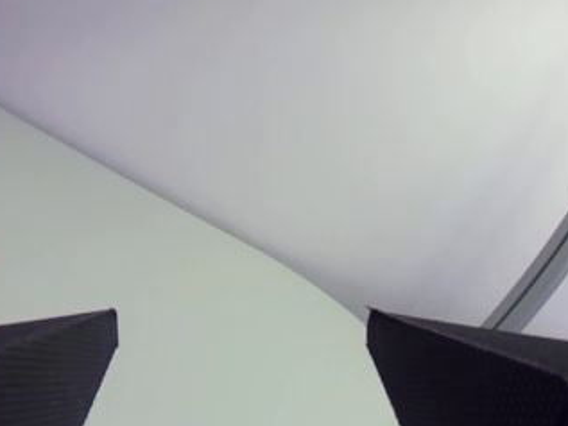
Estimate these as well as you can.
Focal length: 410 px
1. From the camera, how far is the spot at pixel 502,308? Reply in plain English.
From the lens, the spot at pixel 502,308 is about 0.66 metres away.
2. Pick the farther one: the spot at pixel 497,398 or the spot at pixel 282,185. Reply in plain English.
Comparing the spot at pixel 282,185 and the spot at pixel 497,398, the more distant object is the spot at pixel 282,185.
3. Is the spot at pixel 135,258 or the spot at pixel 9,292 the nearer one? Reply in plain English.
Weighing the spot at pixel 135,258 against the spot at pixel 9,292 for camera distance, the nearer is the spot at pixel 9,292.
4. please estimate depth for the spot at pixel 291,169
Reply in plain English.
The camera sees the spot at pixel 291,169 at a depth of 0.79 metres.
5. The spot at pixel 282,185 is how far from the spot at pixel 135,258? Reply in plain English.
Taking depth into account, the spot at pixel 135,258 and the spot at pixel 282,185 are 0.34 metres apart.
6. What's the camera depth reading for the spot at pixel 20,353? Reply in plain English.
The depth of the spot at pixel 20,353 is 0.06 metres.
